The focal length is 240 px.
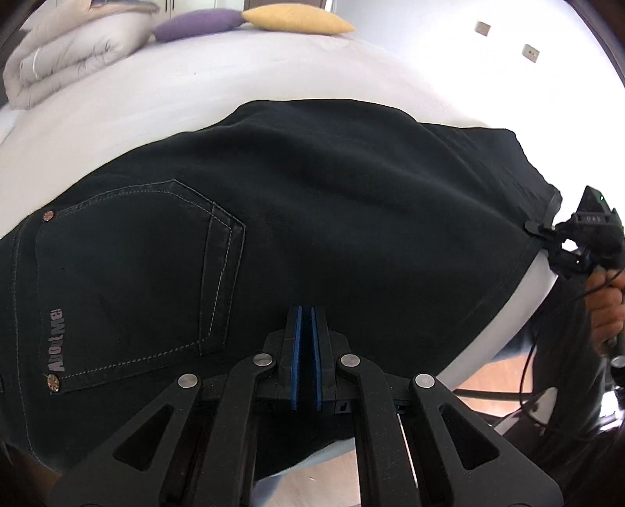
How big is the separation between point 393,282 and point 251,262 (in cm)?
8.3

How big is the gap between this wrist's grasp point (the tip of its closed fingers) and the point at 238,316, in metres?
0.039

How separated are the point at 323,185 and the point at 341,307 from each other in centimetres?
8.1

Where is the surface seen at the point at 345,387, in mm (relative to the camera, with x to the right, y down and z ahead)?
(12, 42, 68)

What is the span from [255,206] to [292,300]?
0.061 metres

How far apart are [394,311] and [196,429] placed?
11.7 cm

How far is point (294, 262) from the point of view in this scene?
13.7 cm

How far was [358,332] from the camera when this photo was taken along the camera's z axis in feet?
0.412

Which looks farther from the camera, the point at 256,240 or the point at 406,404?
the point at 256,240

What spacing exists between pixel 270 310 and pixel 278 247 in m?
0.036

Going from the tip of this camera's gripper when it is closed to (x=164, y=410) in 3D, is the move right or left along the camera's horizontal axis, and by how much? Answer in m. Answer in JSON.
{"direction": "left", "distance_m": 0.042}

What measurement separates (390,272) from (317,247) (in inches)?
1.80

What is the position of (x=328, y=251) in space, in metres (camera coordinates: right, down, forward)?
(0.011, -0.003, 0.136)

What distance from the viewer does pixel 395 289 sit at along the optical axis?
0.135 metres

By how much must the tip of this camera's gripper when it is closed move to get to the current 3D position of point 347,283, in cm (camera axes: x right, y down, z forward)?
(2.2, -2.0, 0.3)

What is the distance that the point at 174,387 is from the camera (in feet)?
0.196

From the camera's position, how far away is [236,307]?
0.416 feet

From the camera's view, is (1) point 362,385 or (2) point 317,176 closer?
(1) point 362,385

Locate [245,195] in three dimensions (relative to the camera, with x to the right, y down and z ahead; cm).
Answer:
(-4.0, -3.8, 14.5)

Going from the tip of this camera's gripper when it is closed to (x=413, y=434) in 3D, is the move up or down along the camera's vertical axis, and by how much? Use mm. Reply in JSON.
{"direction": "down", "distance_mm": 20}

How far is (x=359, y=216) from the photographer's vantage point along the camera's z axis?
15.0 cm

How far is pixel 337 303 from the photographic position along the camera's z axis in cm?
13.1

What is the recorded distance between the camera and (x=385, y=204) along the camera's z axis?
0.157 m

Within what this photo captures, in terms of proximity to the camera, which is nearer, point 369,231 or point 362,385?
point 362,385

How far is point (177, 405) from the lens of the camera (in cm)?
5.2
